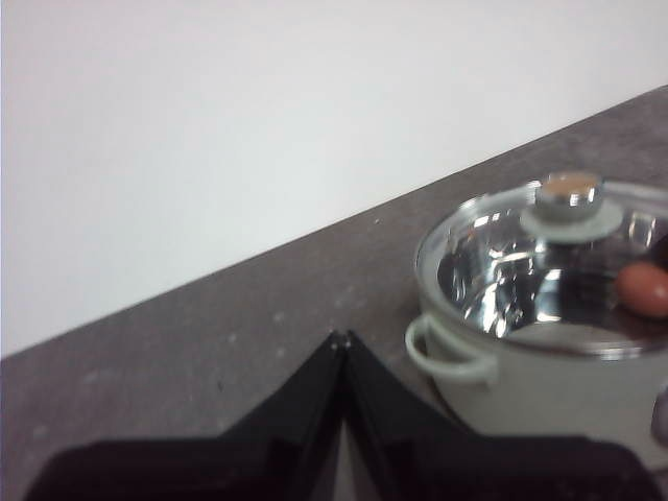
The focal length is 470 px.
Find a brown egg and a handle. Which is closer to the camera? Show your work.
Brown egg: at (641, 284), depth ≈ 40.8 cm
Handle: at (481, 367), depth ≈ 31.8 cm
Comparison: 31.8 < 40.8
Answer: handle
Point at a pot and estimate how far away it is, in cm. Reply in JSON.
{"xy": [532, 352], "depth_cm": 29.5}
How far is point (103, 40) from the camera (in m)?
0.596
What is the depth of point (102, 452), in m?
0.055
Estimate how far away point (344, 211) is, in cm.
83.3
